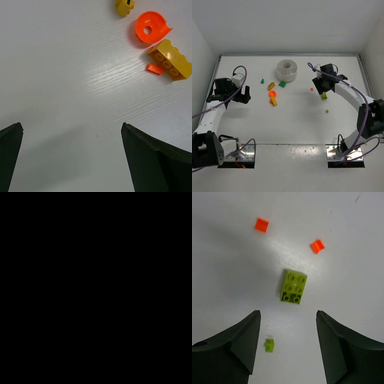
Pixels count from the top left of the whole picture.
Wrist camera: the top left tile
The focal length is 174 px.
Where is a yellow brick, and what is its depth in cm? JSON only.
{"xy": [171, 58], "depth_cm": 24.5}
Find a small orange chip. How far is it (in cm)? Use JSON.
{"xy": [155, 68], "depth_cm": 26.7}
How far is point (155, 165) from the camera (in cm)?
8.7
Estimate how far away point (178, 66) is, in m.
0.25
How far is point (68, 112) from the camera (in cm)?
26.8
